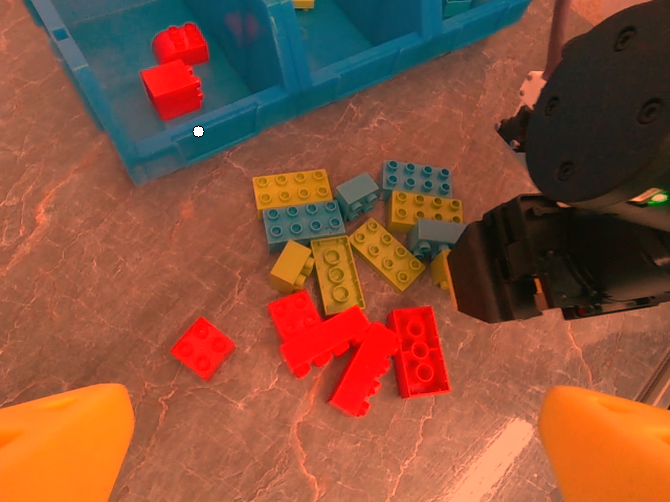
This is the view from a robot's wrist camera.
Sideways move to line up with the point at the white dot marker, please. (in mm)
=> 107 millimeters to the left
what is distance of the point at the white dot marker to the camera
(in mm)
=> ~317 millimeters
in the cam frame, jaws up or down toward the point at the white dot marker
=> Up
